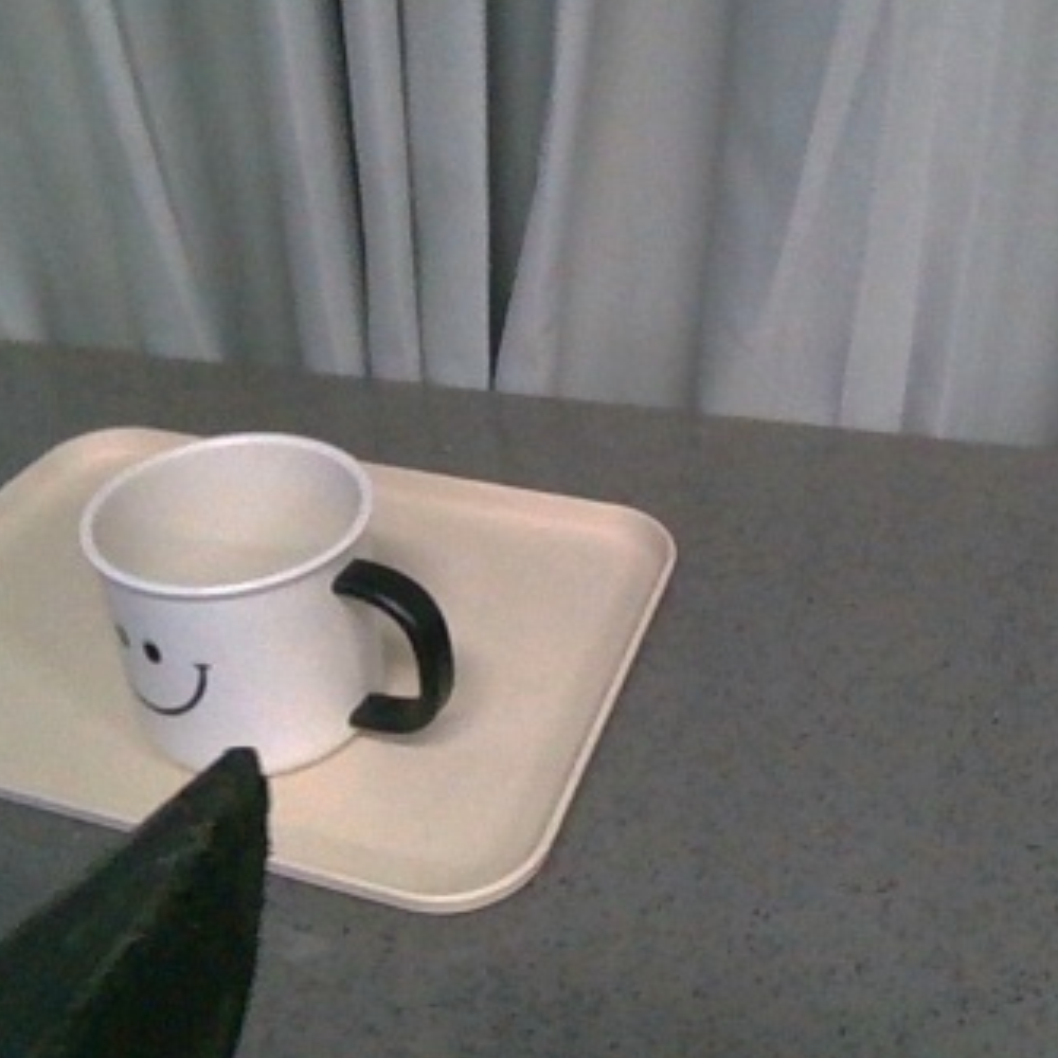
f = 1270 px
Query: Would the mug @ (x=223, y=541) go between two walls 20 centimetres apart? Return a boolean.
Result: true
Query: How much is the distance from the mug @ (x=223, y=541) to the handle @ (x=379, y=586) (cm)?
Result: 9.1
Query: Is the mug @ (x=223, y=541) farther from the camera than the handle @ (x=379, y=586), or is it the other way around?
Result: mug
